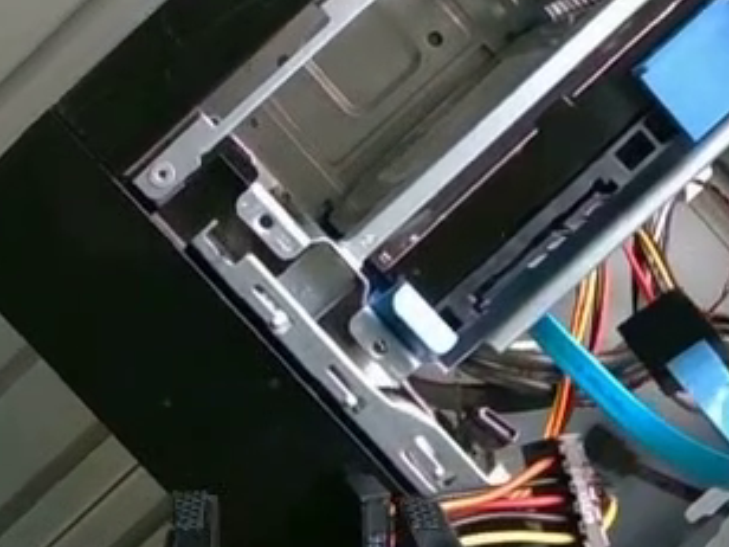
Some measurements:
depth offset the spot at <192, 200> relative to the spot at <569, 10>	-12.8cm
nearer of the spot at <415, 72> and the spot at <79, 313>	the spot at <79, 313>
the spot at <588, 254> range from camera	21.5cm
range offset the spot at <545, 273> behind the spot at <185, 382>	3.1cm
